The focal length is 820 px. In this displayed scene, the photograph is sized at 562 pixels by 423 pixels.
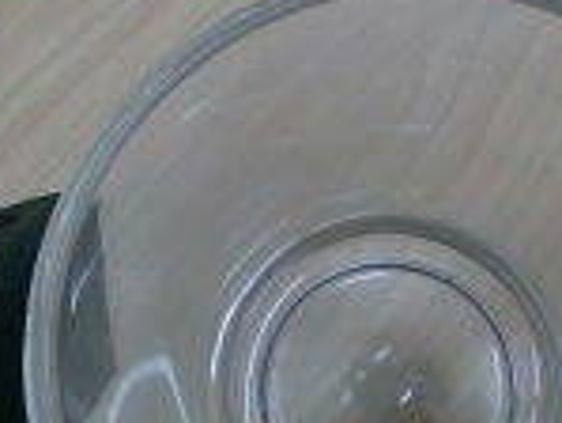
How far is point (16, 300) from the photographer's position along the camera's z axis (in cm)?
8.4

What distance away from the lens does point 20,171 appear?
0.215 metres

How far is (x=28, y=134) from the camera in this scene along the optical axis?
0.218 meters

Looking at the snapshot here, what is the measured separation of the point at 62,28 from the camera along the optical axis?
0.738ft

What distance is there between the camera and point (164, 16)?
0.725 feet
